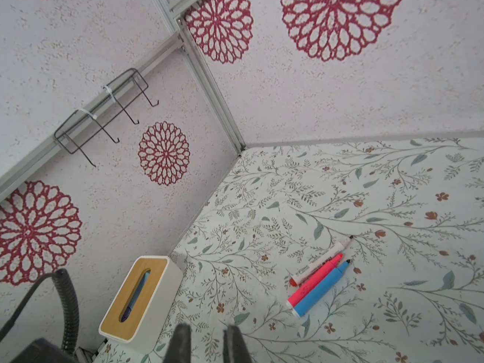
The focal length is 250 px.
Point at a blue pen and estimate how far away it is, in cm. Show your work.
Pixel: (305, 304)
Opposite edges: (295, 315), (350, 260)
Apparent size = √((350 − 295)² + (315 − 260)²) = 78 px
True size ≈ 12.2 cm
Distance = focal length × true size ÷ apparent size = 250 × 12.2 ÷ 78 = 39.1 cm
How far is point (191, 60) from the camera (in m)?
0.725
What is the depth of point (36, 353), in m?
0.096
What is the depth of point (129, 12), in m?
0.608
